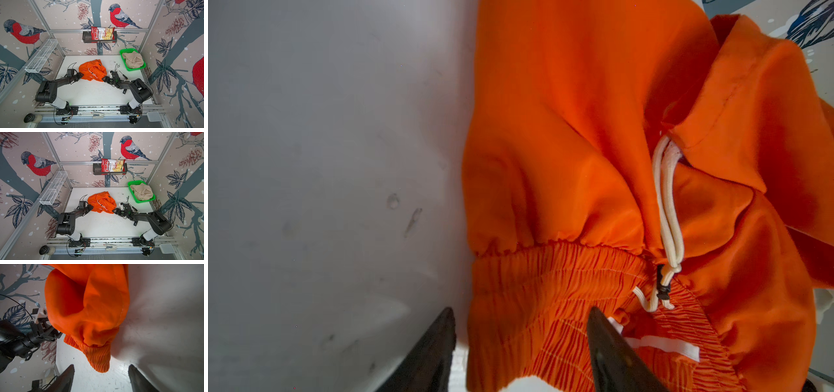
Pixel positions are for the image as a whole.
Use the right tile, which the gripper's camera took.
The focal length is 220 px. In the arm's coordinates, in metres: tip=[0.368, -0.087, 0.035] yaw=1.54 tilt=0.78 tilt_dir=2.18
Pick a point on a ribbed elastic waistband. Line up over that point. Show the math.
Ribbed elastic waistband: at (546, 288)
Spot straight below the gripper: (512, 314)
Error right in the image ≈ 0.019 m
Error up in the image ≈ 0.006 m
Image right, in the arm's axes = (cos(yaw), sin(yaw)) = (cos(1.54), sin(1.54)) = (0.031, 1.000)
Image up, in the arm's axes = (-sin(yaw), cos(yaw)) = (-1.000, 0.031)
Move = error right · image right + error up · image up = 0.019 · (0.031, 1.000) + 0.006 · (-1.000, 0.031) = (-0.005, 0.019) m
Goal = tip + move = (0.368, -0.087) + (-0.005, 0.019) = (0.363, -0.068) m
Distance to move = √((-0.005)² + 0.019²) = 0.01965 m
Lined up already (within 0.02 m)? 0.01965 < 0.02, so yes
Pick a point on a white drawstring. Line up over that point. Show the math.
White drawstring: at (669, 210)
Spot straight below the gripper: (512, 314)
Error right in the image ≈ 0.105 m
Error up in the image ≈ 0.038 m
Image right, in the arm's axes = (cos(yaw), sin(yaw)) = (cos(1.54), sin(1.54)) = (0.031, 1.000)
Image up, in the arm's axes = (-sin(yaw), cos(yaw)) = (-1.000, 0.031)
Move = error right · image right + error up · image up = 0.105 · (0.031, 1.000) + 0.038 · (-1.000, 0.031) = (-0.035, 0.106) m
Goal = tip + move = (0.368, -0.087) + (-0.035, 0.106) = (0.333, 0.019) m
Distance to move = √((-0.035)² + 0.106²) = 0.112 m
Lined up already (within 0.02 m)? 0.112 ≥ 0.02, so no
